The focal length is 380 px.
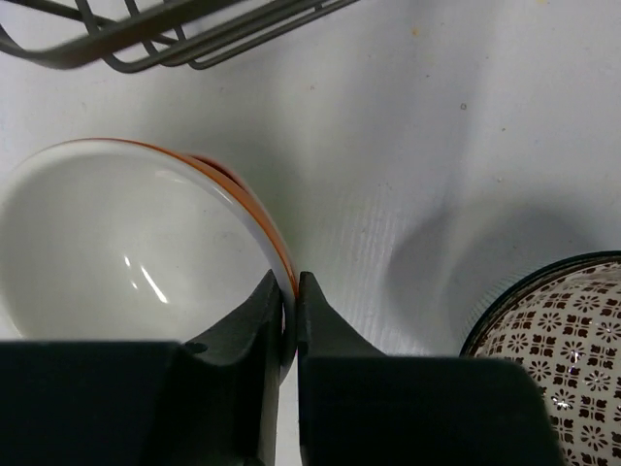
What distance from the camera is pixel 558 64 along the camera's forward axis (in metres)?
0.179

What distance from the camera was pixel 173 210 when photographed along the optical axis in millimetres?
151

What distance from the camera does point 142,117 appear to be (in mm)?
202

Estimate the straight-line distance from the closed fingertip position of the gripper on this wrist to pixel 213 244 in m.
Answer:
0.039

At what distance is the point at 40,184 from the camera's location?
0.127m

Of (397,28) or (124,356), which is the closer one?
(124,356)

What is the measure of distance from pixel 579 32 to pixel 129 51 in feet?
0.728

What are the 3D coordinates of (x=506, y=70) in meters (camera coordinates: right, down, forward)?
(0.095, -0.080, 0.182)

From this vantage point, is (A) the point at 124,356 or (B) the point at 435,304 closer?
(A) the point at 124,356

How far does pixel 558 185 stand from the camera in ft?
0.615

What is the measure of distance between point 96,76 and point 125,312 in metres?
0.129

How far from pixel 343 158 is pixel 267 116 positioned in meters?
0.045

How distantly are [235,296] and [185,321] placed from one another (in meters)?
0.026

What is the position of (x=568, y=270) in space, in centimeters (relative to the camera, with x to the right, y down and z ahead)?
(8.6, 1.2, 12.4)

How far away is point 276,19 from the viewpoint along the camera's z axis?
0.582ft

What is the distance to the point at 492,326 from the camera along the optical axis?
0.132 meters

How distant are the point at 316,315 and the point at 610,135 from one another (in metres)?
0.180

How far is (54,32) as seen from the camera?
199 millimetres

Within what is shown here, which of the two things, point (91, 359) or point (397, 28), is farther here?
point (397, 28)

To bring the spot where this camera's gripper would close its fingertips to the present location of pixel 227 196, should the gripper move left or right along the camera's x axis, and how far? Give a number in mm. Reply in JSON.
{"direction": "left", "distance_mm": 19}

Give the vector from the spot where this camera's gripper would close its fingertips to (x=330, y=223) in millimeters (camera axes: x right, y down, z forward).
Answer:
(17, -24, 51)

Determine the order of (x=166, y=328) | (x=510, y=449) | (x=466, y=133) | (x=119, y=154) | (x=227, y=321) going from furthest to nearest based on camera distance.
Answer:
1. (x=466, y=133)
2. (x=166, y=328)
3. (x=119, y=154)
4. (x=227, y=321)
5. (x=510, y=449)

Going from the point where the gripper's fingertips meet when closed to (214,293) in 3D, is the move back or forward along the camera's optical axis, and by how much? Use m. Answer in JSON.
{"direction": "forward", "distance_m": 0.019}

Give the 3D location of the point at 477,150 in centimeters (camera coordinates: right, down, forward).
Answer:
(8.4, -4.2, 18.9)

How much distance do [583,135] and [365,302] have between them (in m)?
0.136

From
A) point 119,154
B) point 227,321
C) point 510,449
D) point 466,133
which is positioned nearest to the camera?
point 510,449

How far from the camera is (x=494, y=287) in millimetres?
198
